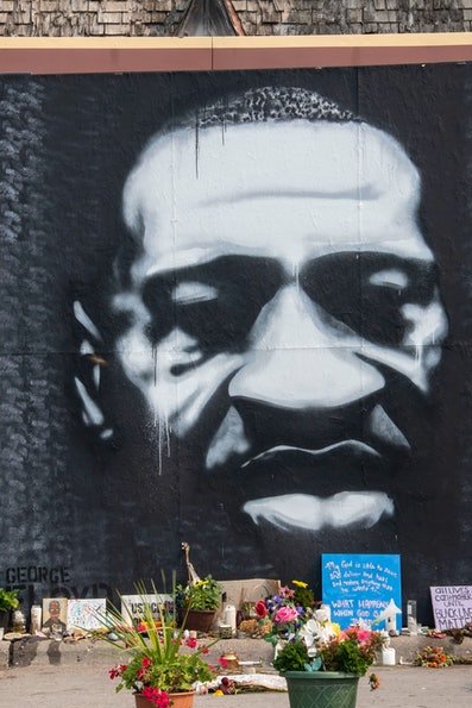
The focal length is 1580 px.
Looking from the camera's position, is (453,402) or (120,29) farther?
(120,29)

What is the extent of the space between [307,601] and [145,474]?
71.9 inches

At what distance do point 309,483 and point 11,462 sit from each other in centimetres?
266

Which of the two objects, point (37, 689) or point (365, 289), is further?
point (365, 289)

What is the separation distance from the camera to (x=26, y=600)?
45.6 feet

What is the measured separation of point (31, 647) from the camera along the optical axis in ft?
42.3

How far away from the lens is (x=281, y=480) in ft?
45.9

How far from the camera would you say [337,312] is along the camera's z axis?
46.0ft

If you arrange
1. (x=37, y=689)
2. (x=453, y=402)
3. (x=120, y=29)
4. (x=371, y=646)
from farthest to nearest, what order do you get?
(x=120, y=29)
(x=453, y=402)
(x=37, y=689)
(x=371, y=646)

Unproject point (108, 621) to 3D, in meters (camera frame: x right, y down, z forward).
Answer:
(-1.09, 2.29, 13.45)

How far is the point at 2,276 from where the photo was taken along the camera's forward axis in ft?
46.2

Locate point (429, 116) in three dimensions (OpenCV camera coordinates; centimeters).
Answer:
(172, -211, 1408)

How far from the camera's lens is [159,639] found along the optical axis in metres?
9.38

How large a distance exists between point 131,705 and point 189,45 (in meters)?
8.83

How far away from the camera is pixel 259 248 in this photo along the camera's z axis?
1408cm

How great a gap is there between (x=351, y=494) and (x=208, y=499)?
126 centimetres

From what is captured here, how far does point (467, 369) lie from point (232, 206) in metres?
2.54

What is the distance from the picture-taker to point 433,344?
1395 centimetres

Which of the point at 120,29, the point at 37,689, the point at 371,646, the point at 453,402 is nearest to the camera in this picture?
the point at 371,646

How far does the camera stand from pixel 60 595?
548 inches

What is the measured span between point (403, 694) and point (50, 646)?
327cm

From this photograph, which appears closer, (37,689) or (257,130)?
(37,689)

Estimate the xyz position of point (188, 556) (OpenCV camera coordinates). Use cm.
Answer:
(-42, 178, 1384)
